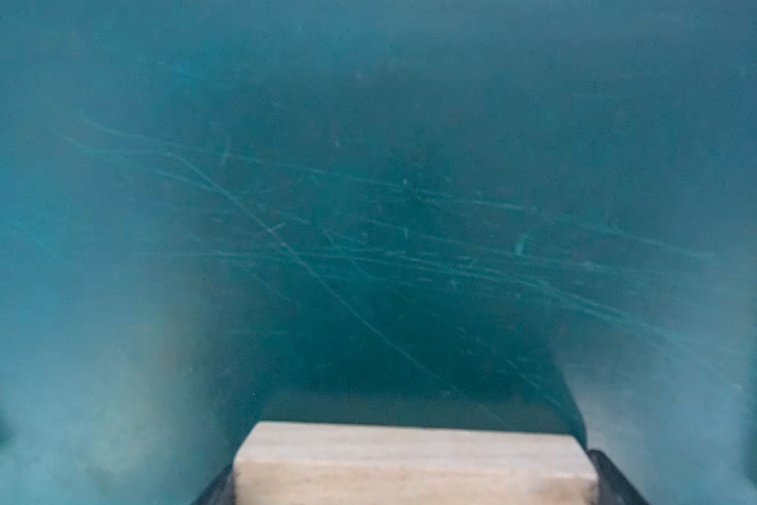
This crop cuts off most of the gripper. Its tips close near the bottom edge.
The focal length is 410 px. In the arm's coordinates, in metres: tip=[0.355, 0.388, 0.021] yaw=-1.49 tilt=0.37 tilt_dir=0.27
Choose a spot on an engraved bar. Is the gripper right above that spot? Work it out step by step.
Engraved bar: pixel (415, 502)
Going straight down, the gripper lands at: (385, 484)
Offset right in the picture ≈ 0.007 m
Offset up in the picture ≈ 0.003 m
Picture right, in the arm's axes = (cos(yaw), sin(yaw)) = (cos(-1.49), sin(-1.49)) = (0.081, -0.997)
Picture up, in the arm's axes = (-sin(yaw), cos(yaw)) = (0.997, 0.081)
Move = offset right · picture right + offset up · picture up = 0.007 · (0.081, -0.997) + 0.003 · (0.997, 0.081) = (0.004, -0.007) m
New position = tip + move = (0.355, 0.388) + (0.004, -0.007) = (0.359, 0.381) m
Distance to move = √(0.004² + (-0.007)²) = 0.008 m
Lined up (within 0.02 m)? 0.008 < 0.02, so yes
